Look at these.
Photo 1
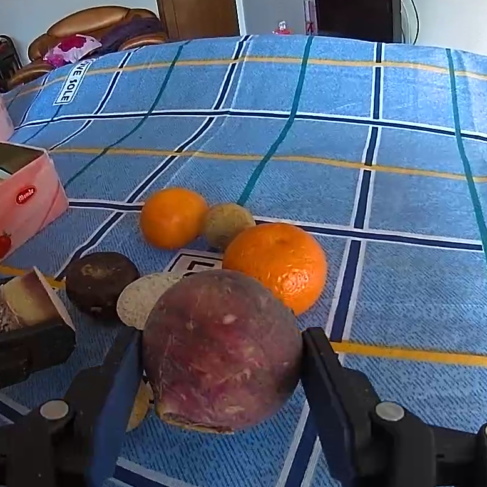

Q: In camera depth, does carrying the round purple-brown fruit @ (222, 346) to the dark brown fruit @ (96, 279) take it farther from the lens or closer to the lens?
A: farther
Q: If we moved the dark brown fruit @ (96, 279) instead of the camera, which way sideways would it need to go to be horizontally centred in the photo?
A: right
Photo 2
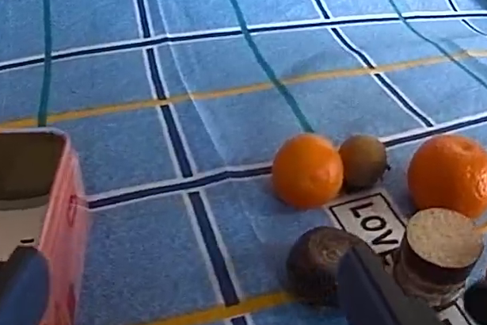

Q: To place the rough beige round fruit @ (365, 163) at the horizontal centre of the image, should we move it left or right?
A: left
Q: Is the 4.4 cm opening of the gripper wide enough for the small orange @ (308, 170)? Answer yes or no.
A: yes
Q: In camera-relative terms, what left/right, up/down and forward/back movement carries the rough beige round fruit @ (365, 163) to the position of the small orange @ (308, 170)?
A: left: 3.3 cm, down: 0.2 cm, back: 1.4 cm
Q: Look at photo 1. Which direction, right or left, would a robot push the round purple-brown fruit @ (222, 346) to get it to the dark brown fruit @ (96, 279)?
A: left
